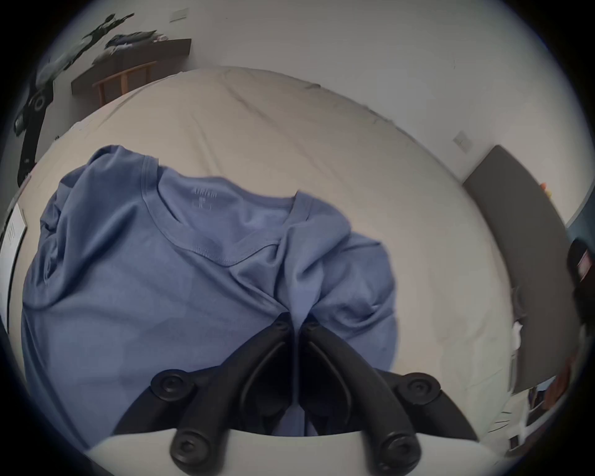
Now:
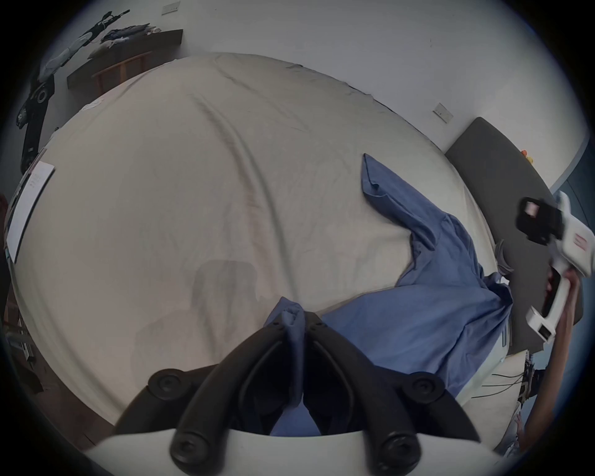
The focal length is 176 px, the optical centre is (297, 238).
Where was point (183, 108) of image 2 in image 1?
[164, 150]
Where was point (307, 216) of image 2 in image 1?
hidden
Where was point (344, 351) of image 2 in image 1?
on the gripper
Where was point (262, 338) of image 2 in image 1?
on the gripper
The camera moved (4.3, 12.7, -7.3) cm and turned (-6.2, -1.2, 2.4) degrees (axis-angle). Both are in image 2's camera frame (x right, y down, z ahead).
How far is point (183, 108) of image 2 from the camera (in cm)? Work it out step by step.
In image 1: (164, 150)
Lens distortion: too large to triangulate
Estimated depth ≈ 23.7 cm
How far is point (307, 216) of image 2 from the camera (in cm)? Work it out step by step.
In image 1: hidden, so can't triangulate
Estimated depth ≈ 20.1 cm
